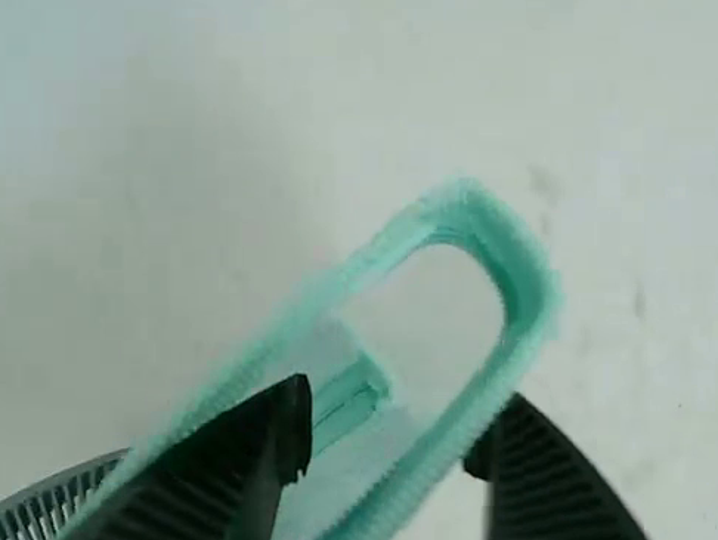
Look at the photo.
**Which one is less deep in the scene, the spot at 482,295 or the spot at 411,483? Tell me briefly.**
the spot at 411,483

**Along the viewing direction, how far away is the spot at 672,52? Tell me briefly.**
Approximately 29.2 centimeters.

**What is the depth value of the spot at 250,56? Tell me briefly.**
I'd estimate 32.0 centimeters.

